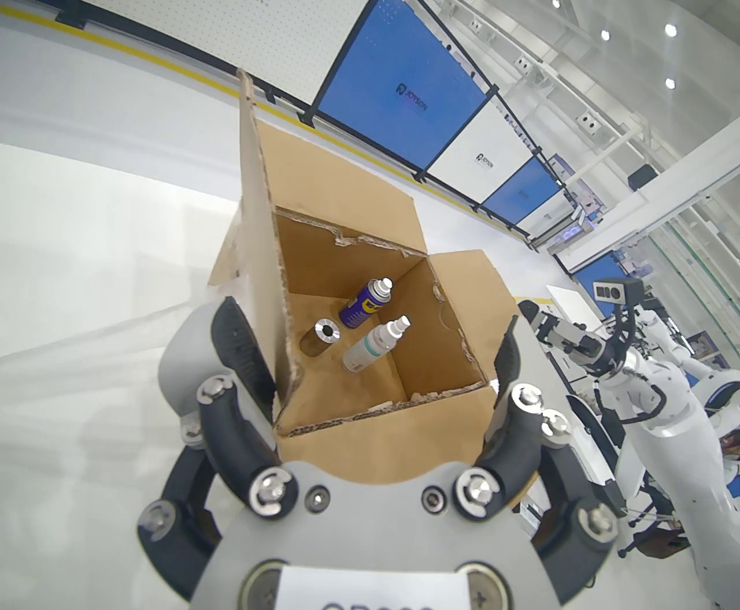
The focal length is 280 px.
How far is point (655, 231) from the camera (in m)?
4.50
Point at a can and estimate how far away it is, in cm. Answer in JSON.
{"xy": [365, 302], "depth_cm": 42.7}
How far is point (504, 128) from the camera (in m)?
3.03
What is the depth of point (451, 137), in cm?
293.3
